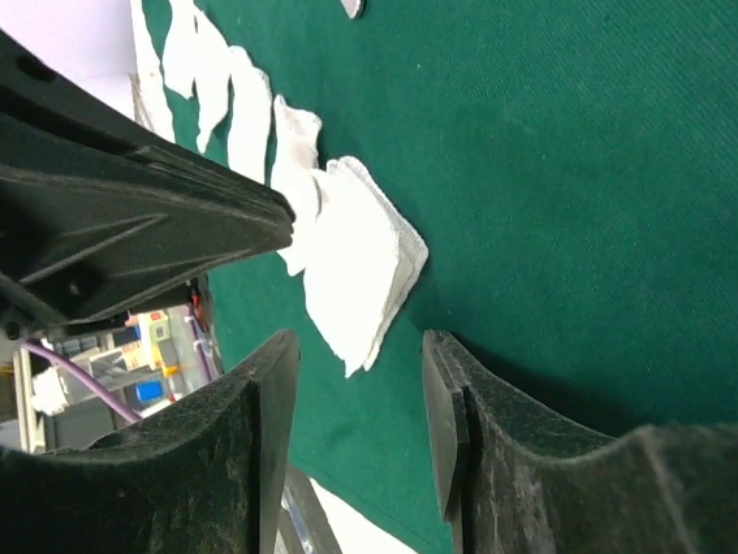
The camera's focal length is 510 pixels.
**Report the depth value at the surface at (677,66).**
It's roughly 7.6 cm from the lens.

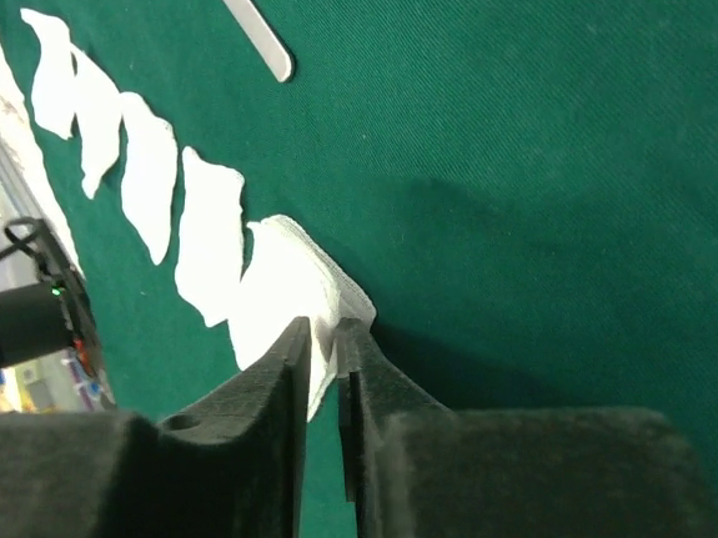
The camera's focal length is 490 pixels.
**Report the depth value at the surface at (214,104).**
It's roughly 17.5 cm from the lens.

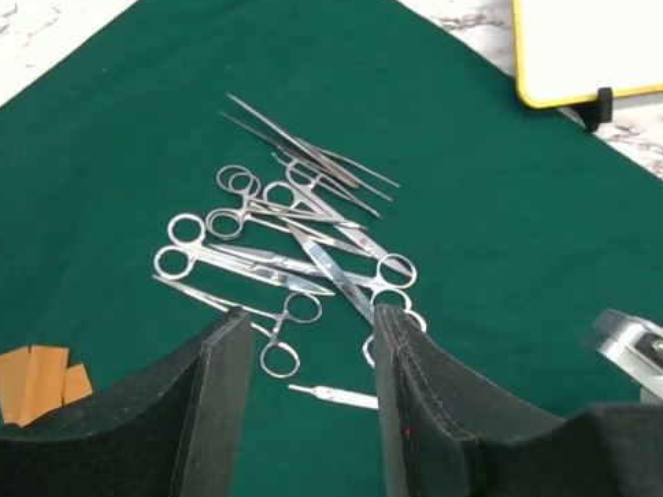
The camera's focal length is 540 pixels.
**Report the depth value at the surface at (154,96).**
It's roughly 44.7 cm from the lens.

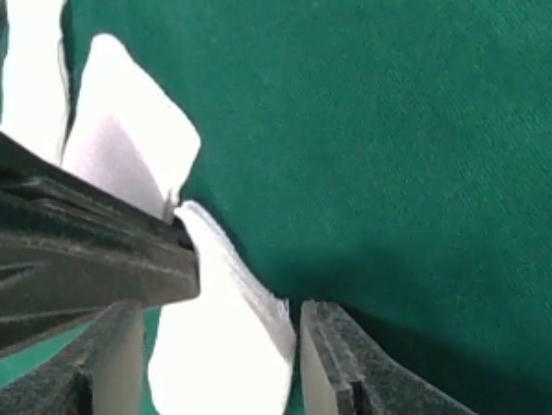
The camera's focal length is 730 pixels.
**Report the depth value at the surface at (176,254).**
It's roughly 17.4 cm from the lens.

